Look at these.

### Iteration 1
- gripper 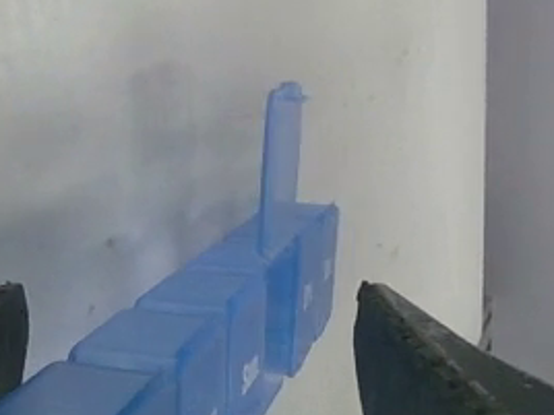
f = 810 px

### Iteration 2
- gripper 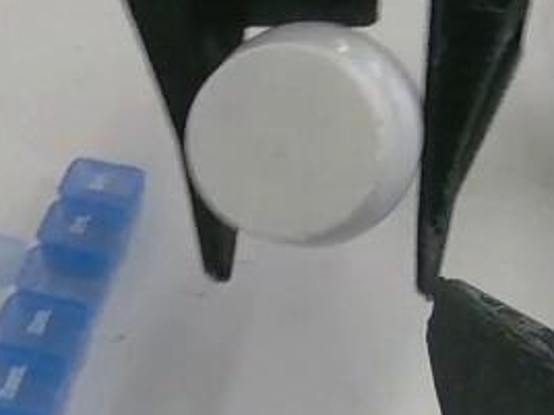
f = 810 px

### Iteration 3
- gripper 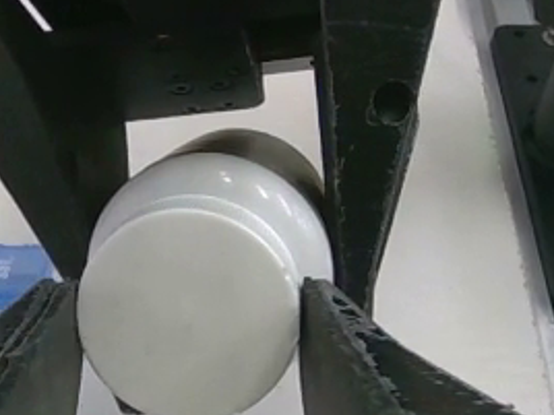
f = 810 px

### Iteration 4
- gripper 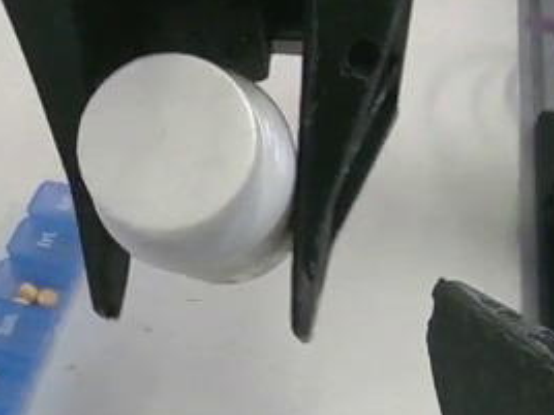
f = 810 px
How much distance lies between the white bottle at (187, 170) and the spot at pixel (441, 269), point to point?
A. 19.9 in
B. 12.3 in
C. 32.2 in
B
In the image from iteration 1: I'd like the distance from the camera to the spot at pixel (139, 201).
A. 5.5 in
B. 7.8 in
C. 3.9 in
B
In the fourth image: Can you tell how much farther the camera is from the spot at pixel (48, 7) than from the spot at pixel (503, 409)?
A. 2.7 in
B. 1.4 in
A
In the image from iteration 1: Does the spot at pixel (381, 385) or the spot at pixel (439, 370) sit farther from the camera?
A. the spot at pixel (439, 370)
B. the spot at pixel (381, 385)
B
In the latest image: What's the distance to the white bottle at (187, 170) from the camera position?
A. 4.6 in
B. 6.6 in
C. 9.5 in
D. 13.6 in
B
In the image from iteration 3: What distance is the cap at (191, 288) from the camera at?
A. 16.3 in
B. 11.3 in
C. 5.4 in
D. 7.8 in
C
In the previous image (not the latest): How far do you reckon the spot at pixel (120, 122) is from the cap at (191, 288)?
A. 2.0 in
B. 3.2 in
B
